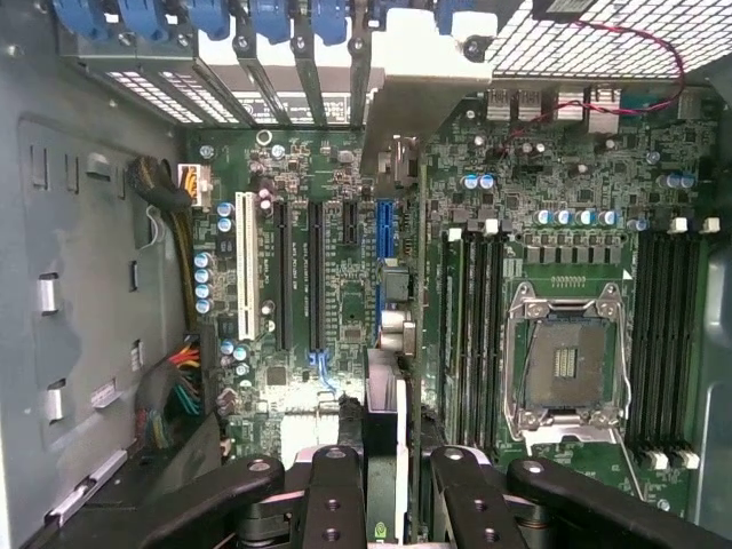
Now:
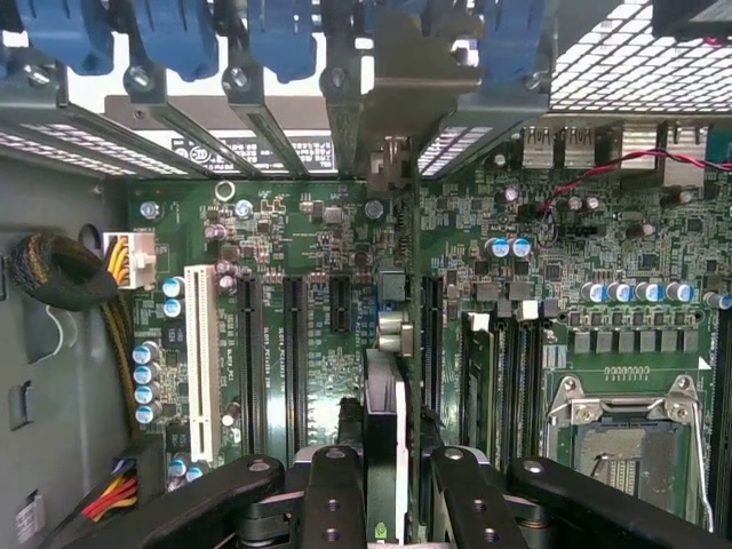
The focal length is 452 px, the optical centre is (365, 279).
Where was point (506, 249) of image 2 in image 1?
[475, 183]
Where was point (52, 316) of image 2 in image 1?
[150, 217]
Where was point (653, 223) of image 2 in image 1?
[588, 165]
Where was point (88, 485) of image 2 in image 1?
[166, 349]
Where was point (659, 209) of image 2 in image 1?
[593, 155]
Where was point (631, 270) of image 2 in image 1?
[572, 202]
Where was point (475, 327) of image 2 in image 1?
[450, 239]
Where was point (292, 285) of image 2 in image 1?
[315, 207]
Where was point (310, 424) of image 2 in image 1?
[327, 316]
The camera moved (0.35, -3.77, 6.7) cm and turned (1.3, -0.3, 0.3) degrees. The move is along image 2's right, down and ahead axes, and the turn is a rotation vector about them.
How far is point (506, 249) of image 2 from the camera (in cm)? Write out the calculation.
Same point in image 1: (475, 183)
Lens distortion: small
With the camera's turn undone = (475, 183) rotated by (-1.3, 0.3, -0.3) degrees = (477, 193)
Shift in y = 193 − 249 = -56 px
Pixels from centre = 193 − 279 = -86 px
Depth = (focal length × move down − pixels from centre × move ahead) / shift = (452 × (-3.77) − (-86) × 6.7) / (-56) = (-1704.04 − (-576.2)) / (-56) = -1127.84 / (-56) = 20.1 cm
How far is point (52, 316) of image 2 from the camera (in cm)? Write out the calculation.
Same point in image 1: (150, 217)
Lens distortion: small
With the camera's turn undone = (150, 217) rotated by (-1.3, 0.3, -0.3) degrees = (153, 229)
Shift in x = 153 − 52 = 101 px
Pixels from centre = 153 − 365 = -212 px
Depth = (focal length × move right − pixels from centre × move ahead) / shift = (452 × 0.35 − (-212) × 6.7) / 101 = (158.2 − (-1420.4)) / 101 = 1578.6 / 101 = 15.6 cm
